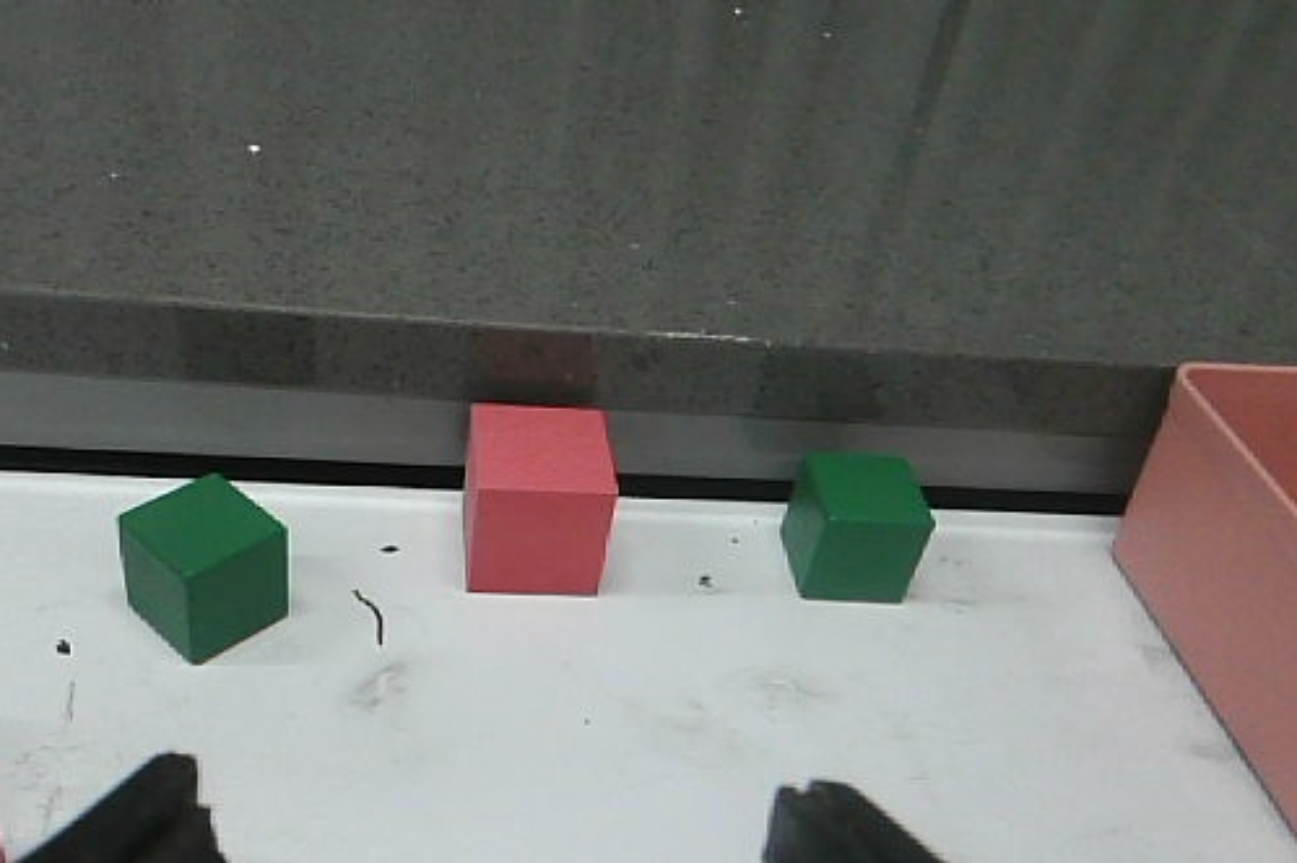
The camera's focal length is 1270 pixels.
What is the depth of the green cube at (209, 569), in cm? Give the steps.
True size ≈ 6.5 cm
Edge pixels: (168, 494), (246, 636)
Size in pixels = √((246 − 168)² + (636 − 494)²) = 162 px
Distance from the camera = focal length × true size / size in pixels = 1270 × 6.5 / 162 = 51.0 cm
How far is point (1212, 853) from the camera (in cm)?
49.9
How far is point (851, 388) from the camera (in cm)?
58.8
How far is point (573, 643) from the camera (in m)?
0.548
